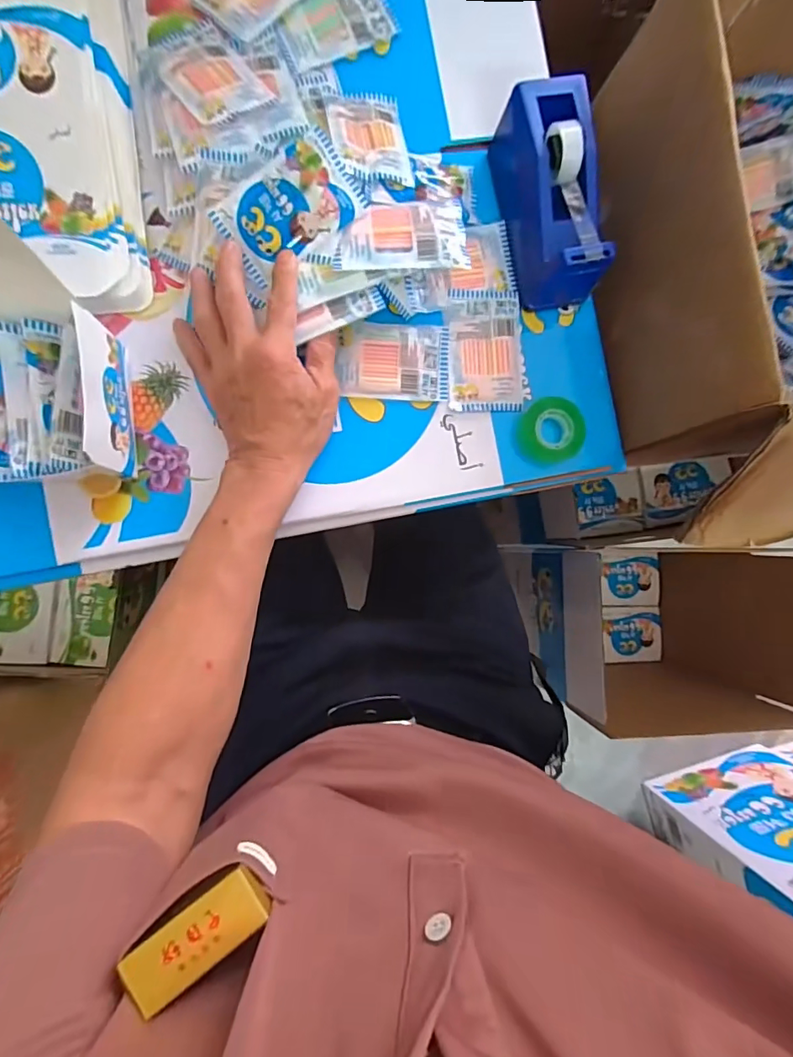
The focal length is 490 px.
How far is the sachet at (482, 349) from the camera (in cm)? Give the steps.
Edge pixels: (490, 301), (490, 411)
Physical span ≈ 9.5 cm
Apparent span = 411 - 301 = 110 px
Distance = focal length * physical span / apparent span = 490 * 9.5 / 110 = 42.3 cm
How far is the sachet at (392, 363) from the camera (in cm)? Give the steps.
Edge pixels: (336, 362), (447, 362)
Physical span ≈ 9.4 cm
Apparent span = 447 - 336 = 111 px
Distance = focal length * physical span / apparent span = 490 * 9.4 / 111 = 41.5 cm
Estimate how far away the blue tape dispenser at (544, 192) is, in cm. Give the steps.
Edge pixels: (531, 80), (568, 308)
Physical span ≈ 19.0 cm
Apparent span = sqrt((568 - 531)^2 + (308 - 80)^2) = 231 px
Distance = focal length * physical span / apparent span = 490 * 19.0 / 231 = 40.3 cm
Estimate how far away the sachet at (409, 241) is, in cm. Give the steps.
Edge pixels: (339, 243), (466, 238)
Physical span ≈ 9.7 cm
Apparent span = sqrt((466 - 339)^2 + (243 - 238)^2) = 127 px
Distance = focal length * physical span / apparent span = 490 * 9.7 / 127 = 37.4 cm
